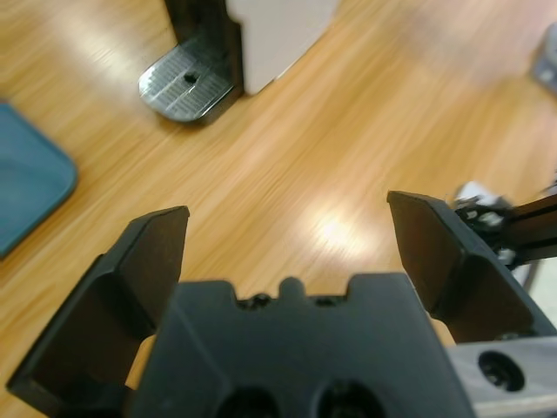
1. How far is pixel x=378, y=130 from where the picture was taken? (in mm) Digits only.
332
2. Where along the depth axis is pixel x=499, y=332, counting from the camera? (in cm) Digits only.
6.5
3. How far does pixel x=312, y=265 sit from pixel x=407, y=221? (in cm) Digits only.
17.7
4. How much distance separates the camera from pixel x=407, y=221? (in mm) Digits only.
105
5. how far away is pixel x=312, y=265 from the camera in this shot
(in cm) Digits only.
27.5
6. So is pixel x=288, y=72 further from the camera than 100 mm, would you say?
Yes
